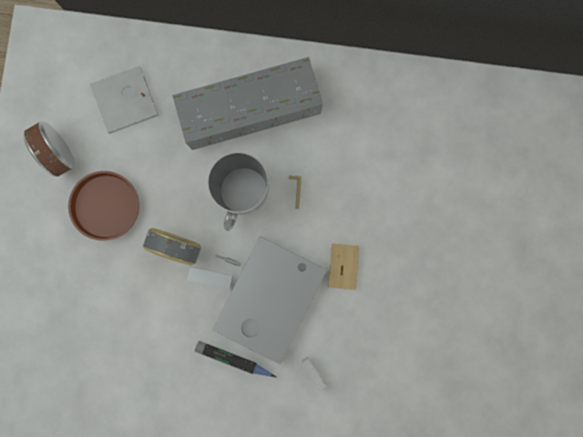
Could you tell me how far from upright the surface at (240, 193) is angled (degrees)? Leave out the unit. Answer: 90
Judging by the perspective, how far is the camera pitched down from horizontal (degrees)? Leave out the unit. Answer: 86
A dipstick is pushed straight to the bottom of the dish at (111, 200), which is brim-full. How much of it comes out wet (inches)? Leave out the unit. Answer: 0.5
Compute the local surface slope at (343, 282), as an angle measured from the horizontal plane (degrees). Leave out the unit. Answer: 0
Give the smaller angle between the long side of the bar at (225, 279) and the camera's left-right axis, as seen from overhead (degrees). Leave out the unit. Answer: 11
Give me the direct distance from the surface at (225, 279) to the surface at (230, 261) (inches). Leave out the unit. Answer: 1.2
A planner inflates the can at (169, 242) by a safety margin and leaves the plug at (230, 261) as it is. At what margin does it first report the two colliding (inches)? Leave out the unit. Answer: 1.2
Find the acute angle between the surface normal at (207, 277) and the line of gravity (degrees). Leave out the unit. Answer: 1
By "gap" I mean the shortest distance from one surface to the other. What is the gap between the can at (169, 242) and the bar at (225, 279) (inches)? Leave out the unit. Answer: 0.4
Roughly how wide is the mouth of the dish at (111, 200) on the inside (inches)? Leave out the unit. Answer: 4.1
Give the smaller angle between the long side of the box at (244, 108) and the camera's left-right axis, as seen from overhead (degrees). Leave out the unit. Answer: 16
